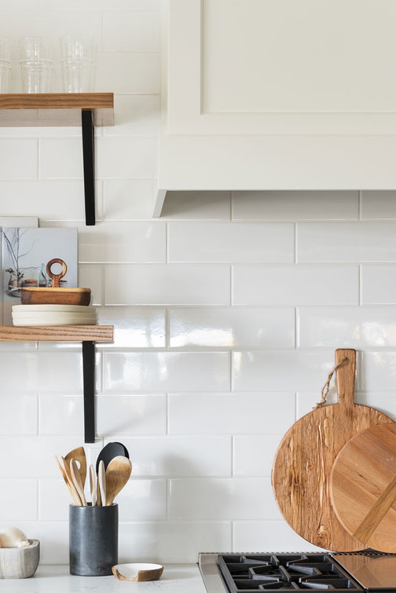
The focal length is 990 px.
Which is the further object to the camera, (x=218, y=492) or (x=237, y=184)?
(x=218, y=492)

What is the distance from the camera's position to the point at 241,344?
254 cm

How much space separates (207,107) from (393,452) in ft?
3.30

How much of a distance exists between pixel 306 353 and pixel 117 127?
2.49ft

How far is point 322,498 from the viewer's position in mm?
2512

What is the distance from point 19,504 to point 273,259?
0.90 meters

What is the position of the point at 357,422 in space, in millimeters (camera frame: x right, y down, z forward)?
(399, 318, 2530)

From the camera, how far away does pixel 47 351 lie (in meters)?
2.53

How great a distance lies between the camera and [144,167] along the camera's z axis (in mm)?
2551

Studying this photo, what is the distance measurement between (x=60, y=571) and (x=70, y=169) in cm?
100

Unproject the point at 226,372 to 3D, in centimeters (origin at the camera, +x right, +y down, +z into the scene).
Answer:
(7, 19, 254)

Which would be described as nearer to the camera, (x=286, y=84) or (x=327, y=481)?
(x=286, y=84)

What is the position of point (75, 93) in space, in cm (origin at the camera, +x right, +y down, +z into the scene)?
(-29, -48, 232)

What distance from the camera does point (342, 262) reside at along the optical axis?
8.42ft

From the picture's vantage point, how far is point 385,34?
215 centimetres

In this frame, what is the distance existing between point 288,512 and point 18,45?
53.8 inches

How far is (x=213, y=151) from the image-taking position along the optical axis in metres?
2.11

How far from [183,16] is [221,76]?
0.50ft

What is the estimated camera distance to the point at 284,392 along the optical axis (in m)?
2.54

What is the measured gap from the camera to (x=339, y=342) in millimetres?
2557
